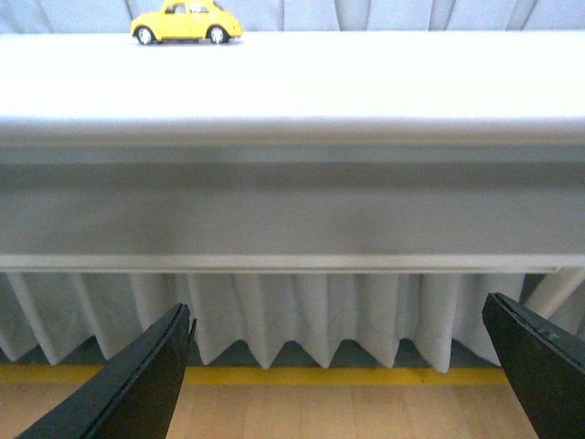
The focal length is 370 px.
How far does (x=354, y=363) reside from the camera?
0.870m

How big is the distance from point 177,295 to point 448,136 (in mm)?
697

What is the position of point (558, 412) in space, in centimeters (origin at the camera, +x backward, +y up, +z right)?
(-7.5, -3.9, 5.5)

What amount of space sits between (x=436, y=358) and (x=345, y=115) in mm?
755

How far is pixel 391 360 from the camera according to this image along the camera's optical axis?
83.6 cm

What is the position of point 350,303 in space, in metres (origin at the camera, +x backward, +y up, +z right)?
(-0.832, -0.181, 0.132)

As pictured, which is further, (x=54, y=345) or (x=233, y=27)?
(x=54, y=345)

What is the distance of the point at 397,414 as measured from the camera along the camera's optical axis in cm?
78.9

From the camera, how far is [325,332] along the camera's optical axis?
808 millimetres

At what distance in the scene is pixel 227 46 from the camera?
1.516 ft

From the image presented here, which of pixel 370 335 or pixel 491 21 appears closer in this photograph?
pixel 491 21

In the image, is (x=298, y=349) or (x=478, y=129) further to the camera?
(x=298, y=349)

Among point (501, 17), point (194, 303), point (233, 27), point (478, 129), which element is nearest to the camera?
point (478, 129)

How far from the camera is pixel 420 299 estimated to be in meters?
0.815

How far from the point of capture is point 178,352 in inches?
3.54

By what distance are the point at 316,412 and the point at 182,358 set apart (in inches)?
31.59

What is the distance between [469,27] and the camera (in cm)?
55.4

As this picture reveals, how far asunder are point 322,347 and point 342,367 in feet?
0.287

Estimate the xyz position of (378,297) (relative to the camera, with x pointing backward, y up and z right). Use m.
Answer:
(-0.792, -0.161, 0.187)

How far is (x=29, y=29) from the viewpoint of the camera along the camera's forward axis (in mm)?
522

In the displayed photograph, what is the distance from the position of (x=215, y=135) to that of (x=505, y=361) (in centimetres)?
20.2

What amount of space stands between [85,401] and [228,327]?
32.02 inches

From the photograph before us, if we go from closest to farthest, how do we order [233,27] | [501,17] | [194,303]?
[233,27] < [501,17] < [194,303]
